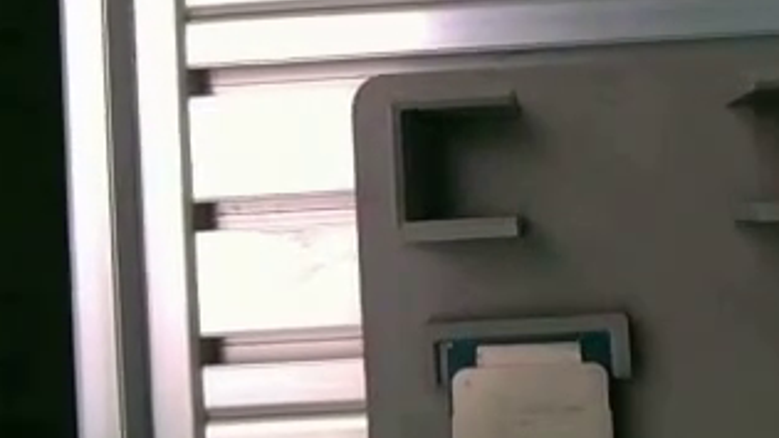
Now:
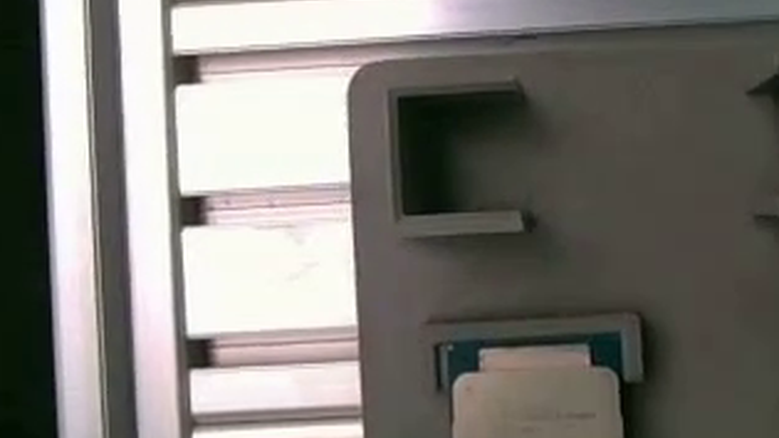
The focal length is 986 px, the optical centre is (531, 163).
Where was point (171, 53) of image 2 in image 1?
[185, 66]
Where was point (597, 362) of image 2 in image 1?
[587, 359]
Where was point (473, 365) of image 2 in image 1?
[471, 361]
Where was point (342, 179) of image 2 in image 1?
[347, 186]
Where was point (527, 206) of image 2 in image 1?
[523, 212]
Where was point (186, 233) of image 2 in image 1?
[199, 237]
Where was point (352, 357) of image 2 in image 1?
[357, 354]
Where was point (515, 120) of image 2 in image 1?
[512, 131]
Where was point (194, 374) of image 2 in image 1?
[206, 371]
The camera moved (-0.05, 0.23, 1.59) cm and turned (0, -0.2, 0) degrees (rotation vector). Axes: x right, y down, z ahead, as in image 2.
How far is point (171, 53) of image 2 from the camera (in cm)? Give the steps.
Same point in image 1: (185, 66)
Lens distortion: small
Corrected for the turn = (185, 66) rotated by (0, 0.2, 0) degrees = (189, 66)
Disparity in x = 189 - 171 = 18 px
Pixels from centre = 189 - 531 = -342 px
Depth = (focal length * move right - pixels from centre * move ahead) / disparity = (986 * (-0.05) - (-342) * 1.59) / 18 = (-49.3 - (-543.78)) / 18 = 494.48 / 18 = 27.5 cm
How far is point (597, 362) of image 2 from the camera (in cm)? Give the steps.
Same point in image 1: (587, 359)
Lens distortion: small
Corrected for the turn = (587, 359) rotated by (0, 0.2, 0) degrees = (590, 359)
Disparity in x = 590 - 597 = -7 px, too small to triangulate
Depth ≈ 25.2 cm
